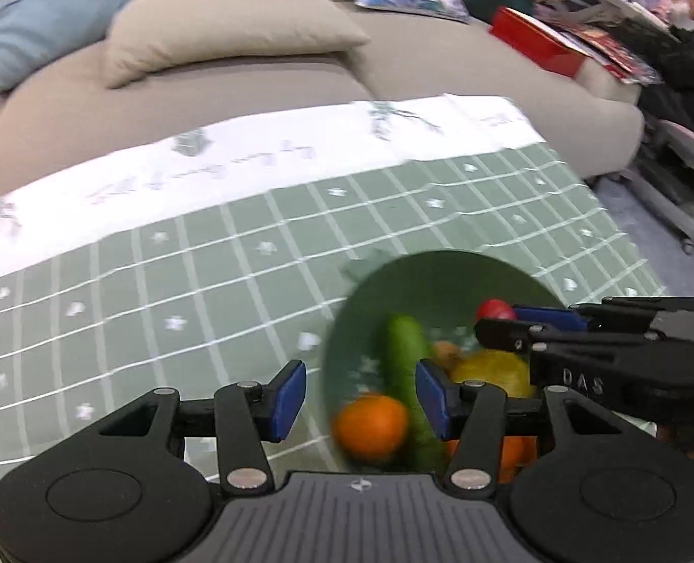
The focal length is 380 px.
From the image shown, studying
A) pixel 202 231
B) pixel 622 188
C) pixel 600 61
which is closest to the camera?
pixel 202 231

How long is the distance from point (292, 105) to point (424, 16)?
0.627m

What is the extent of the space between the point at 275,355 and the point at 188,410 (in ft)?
0.644

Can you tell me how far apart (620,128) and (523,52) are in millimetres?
389

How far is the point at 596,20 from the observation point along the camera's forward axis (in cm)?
98.5

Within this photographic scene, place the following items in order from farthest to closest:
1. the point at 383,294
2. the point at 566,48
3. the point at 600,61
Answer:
the point at 600,61 → the point at 566,48 → the point at 383,294

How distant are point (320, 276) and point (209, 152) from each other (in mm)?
222

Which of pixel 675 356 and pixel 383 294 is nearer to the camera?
pixel 675 356

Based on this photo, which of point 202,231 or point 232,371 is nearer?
point 232,371

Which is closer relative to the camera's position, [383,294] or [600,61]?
[383,294]

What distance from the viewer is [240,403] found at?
9.2 centimetres

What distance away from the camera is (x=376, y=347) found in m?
0.278

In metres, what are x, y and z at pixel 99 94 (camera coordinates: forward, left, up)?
(0.465, 0.405, 0.300)

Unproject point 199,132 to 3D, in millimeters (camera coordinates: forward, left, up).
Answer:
(437, 191, 190)

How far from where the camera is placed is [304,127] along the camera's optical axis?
0.465 metres

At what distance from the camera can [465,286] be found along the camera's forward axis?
0.279 meters

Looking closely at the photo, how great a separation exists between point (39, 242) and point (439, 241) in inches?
17.02

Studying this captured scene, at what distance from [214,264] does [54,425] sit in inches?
7.99

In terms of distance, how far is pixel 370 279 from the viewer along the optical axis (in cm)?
24.1

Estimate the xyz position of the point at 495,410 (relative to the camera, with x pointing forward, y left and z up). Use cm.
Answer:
(8.4, -3.6, -3.2)

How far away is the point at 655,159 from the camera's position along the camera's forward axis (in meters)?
1.417

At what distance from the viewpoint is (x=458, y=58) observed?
68.3cm

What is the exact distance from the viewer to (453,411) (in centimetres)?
9.7
